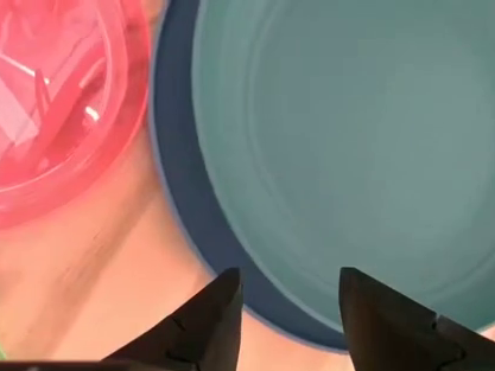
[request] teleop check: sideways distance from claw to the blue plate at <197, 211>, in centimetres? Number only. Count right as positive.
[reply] -3.9
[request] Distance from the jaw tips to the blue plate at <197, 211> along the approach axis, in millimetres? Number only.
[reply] 69
